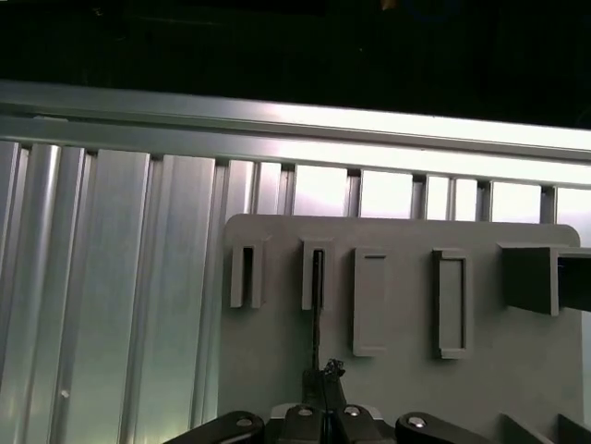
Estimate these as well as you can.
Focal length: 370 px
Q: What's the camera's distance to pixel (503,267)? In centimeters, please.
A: It's 21.0 cm away.
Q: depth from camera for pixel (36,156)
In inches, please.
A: I'd estimate 8.4 in.
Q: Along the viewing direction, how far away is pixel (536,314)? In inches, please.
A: 8.2 in or so.
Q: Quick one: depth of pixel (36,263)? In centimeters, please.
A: Pixel (36,263) sits about 21.1 cm away.
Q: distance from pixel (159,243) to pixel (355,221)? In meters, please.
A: They're about 0.114 m apart.
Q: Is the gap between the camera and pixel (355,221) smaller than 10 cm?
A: No.
